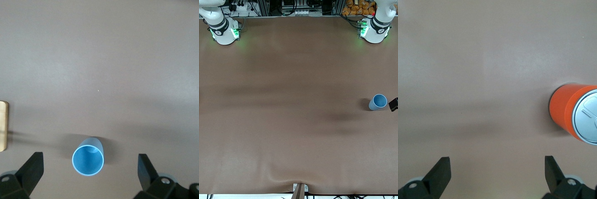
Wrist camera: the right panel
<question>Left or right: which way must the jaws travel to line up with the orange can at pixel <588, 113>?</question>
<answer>For the orange can at pixel <588, 113>, it's right.</answer>
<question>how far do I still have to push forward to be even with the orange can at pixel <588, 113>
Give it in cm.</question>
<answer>Roughly 29 centimetres.</answer>
